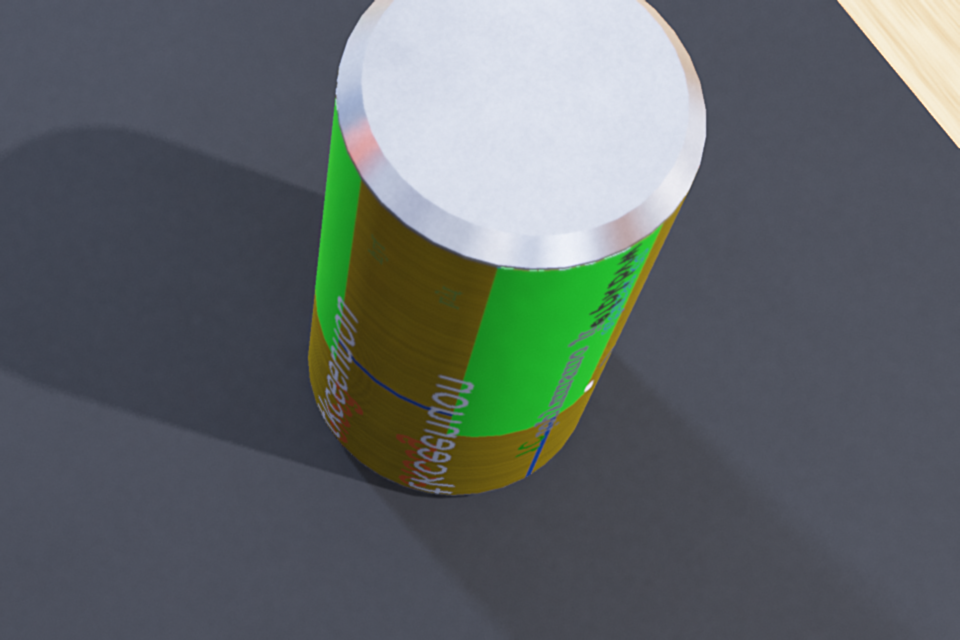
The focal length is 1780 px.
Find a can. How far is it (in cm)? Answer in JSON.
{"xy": [491, 225], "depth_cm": 29.9}
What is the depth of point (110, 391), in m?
0.408
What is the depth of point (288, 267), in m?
0.427
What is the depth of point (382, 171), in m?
0.303
